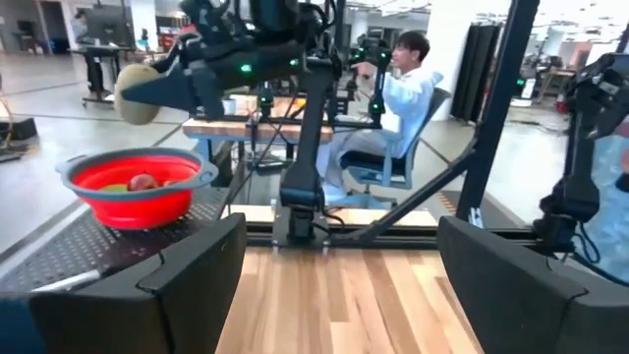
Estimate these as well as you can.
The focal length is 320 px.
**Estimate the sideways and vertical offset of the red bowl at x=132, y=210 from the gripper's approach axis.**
You'd move 0.269 m to the left and 0.137 m down.

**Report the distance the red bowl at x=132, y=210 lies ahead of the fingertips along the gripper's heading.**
0.304 m more.

